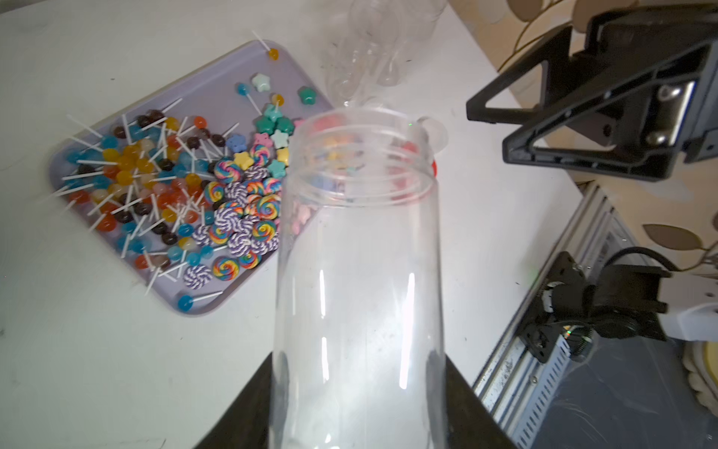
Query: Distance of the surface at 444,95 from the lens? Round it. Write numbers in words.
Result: eighteen inches
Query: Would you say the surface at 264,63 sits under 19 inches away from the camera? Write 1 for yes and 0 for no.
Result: 1
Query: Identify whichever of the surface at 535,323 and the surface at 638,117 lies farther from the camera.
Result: the surface at 535,323
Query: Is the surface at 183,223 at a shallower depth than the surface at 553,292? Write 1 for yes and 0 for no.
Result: 1
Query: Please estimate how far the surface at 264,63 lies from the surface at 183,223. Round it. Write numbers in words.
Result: nine inches
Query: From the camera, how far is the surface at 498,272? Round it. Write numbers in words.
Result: seventeen inches
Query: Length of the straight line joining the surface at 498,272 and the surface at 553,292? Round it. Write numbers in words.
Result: four inches
